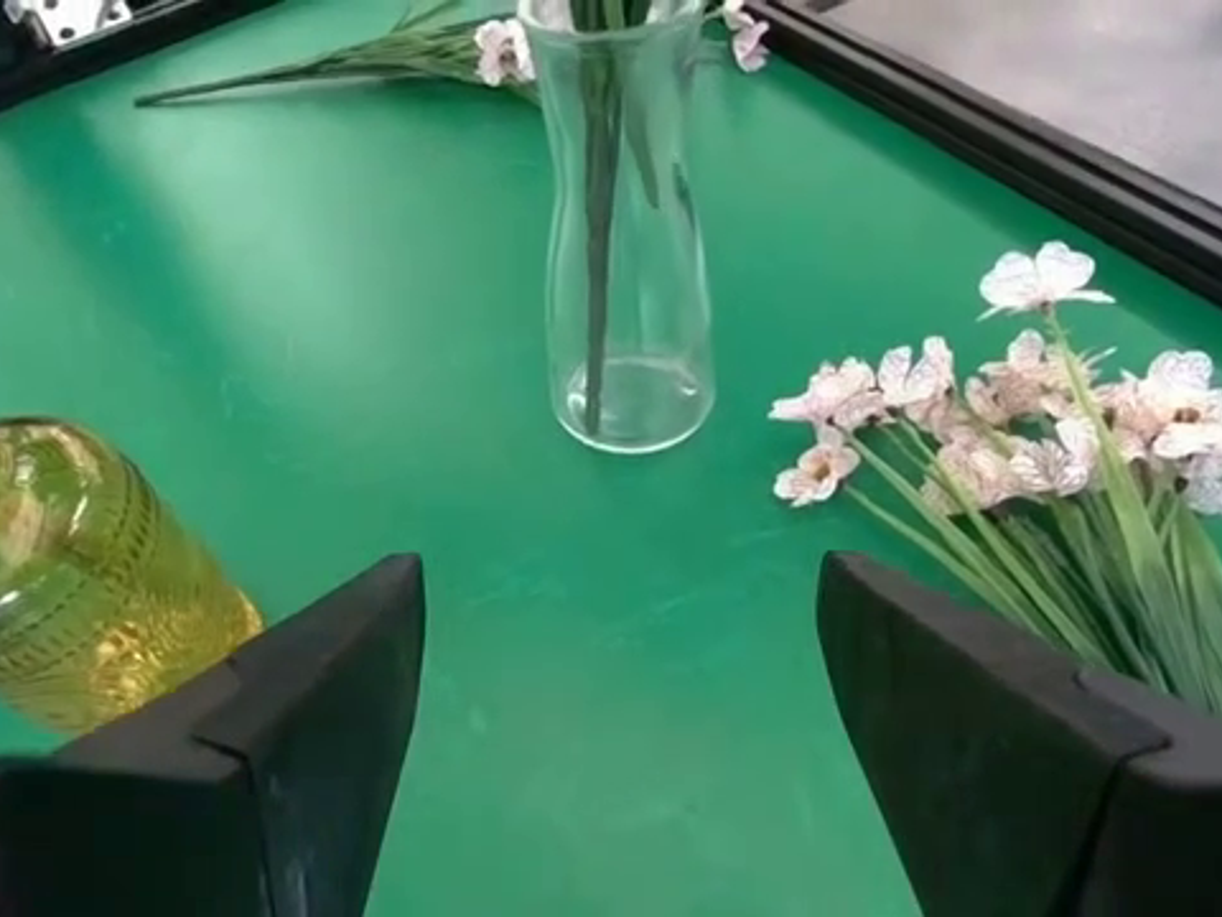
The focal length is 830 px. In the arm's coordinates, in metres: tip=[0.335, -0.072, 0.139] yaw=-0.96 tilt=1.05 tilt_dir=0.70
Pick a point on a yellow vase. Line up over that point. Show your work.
Yellow vase: pixel (8, 574)
Where the gripper would land: (667, 867)
Offset right in the picture ≈ -0.139 m
Offset up in the picture ≈ 0.041 m
Picture right, in the arm's axes = (cos(yaw), sin(yaw)) = (cos(-0.96), sin(-0.96)) = (0.574, -0.819)
Picture up, in the arm's axes = (-sin(yaw), cos(yaw)) = (0.819, 0.574)
Move = offset right · picture right + offset up · picture up = -0.139 · (0.574, -0.819) + 0.041 · (0.819, 0.574) = (-0.046, 0.137) m
Goal = tip + move = (0.335, -0.072) + (-0.046, 0.137) = (0.289, 0.065) m
Distance to move = √((-0.046)² + 0.137²) = 0.145 m
Lined up before moving (within 0.02 m)? 0.145 ≥ 0.02, so no
